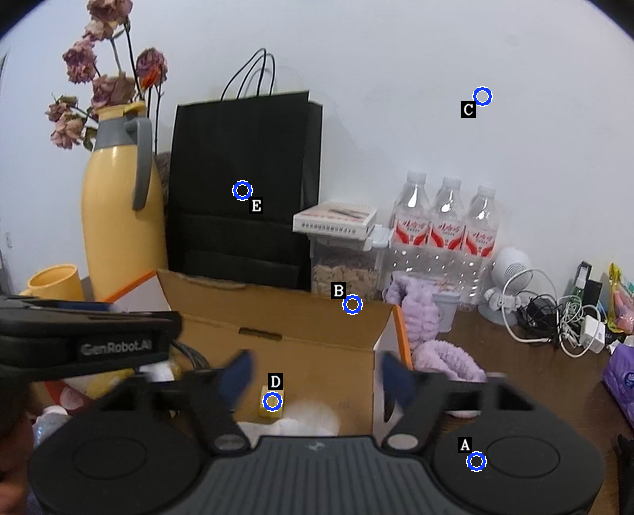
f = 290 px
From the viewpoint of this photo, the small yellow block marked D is 10.1 inches away.
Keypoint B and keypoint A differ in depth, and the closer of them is keypoint A.
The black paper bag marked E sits 16.9 inches from the camera.
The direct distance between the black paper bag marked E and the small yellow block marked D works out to 12.4 inches.
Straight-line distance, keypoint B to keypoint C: 17.0 inches.
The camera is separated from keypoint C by 14.8 inches.
